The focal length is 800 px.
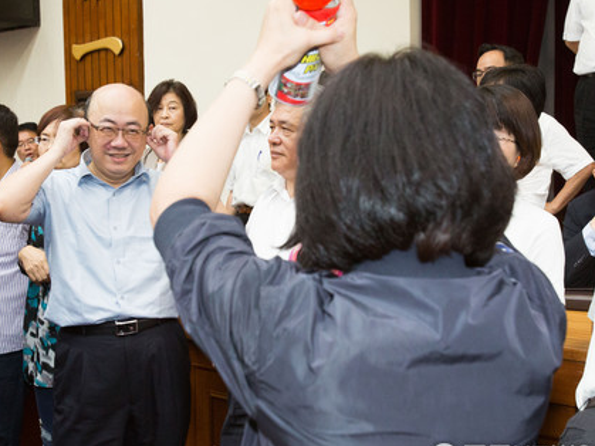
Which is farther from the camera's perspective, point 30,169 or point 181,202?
point 30,169

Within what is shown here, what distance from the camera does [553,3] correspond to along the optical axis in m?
4.75

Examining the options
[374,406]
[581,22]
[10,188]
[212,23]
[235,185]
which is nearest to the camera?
[374,406]

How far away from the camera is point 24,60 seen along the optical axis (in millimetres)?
5805

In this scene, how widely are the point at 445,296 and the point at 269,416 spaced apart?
23 cm

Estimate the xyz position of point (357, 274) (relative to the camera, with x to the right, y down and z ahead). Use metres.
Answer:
(0.06, 0.06, 0.87)

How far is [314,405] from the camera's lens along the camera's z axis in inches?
33.2

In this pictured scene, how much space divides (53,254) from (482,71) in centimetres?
209

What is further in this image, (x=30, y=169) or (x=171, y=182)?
(x=30, y=169)

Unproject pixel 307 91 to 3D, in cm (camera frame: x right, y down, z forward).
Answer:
(1, -20, 119)

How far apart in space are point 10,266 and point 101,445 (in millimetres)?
834

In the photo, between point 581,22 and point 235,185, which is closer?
point 235,185

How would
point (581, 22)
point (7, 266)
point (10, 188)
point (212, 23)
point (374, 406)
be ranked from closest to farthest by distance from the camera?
point (374, 406)
point (10, 188)
point (7, 266)
point (581, 22)
point (212, 23)

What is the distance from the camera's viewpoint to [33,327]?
2.47m

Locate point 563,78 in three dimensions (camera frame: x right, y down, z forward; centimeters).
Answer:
(156, -85, 474)

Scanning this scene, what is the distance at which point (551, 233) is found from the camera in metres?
1.80

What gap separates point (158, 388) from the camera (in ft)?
7.05

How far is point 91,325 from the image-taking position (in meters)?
2.12

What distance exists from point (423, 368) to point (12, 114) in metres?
2.45

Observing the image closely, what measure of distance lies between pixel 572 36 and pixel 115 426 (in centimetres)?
302

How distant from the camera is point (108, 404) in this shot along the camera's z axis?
6.87 ft

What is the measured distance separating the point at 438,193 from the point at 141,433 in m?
1.54

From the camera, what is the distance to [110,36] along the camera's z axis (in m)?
5.18
